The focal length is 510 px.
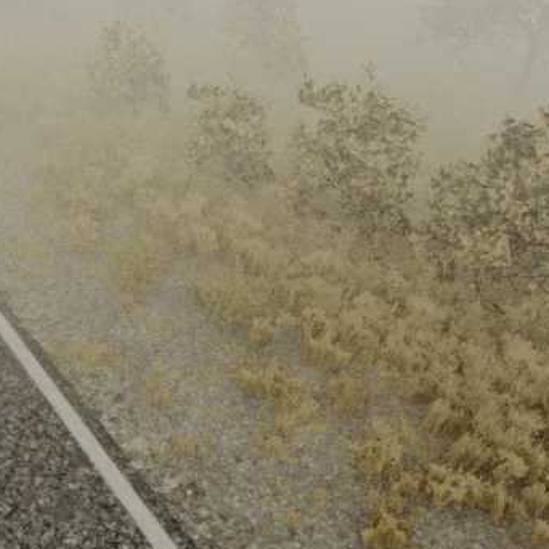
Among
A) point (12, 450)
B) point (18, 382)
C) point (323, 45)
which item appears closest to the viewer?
point (12, 450)

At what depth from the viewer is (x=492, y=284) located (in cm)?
919

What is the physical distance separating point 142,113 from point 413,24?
3404cm

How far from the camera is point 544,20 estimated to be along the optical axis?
73.5 ft

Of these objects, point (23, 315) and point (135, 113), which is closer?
point (23, 315)

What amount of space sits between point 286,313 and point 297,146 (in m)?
3.65

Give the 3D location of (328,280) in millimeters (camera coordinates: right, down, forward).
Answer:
(922, 144, 8851)

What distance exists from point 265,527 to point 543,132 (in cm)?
686

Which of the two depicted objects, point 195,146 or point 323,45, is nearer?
point 195,146

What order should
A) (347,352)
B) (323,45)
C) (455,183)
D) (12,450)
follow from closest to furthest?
(12,450), (347,352), (455,183), (323,45)

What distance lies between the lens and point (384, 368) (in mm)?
7240

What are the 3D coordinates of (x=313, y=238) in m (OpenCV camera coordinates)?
(0.69, -0.58, 9.18)

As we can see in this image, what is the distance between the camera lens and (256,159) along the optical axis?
36.3 ft

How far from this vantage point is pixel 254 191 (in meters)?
11.4

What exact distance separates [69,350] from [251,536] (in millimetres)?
3275

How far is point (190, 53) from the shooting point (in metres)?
21.5

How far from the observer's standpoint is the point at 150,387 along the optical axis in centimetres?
616

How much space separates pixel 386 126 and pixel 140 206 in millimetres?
4820

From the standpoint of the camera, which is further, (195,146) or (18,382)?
(195,146)

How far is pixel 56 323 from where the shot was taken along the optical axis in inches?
272

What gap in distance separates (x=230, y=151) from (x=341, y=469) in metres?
8.17

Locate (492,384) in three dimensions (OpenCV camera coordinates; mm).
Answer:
(3165, 1632, 7341)
